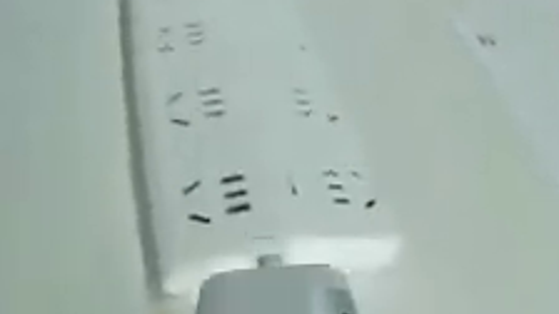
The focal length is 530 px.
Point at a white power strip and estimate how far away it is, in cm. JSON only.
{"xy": [253, 168], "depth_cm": 19.7}
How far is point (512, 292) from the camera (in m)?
0.23
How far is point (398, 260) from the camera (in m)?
0.23
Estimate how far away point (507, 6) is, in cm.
43.9
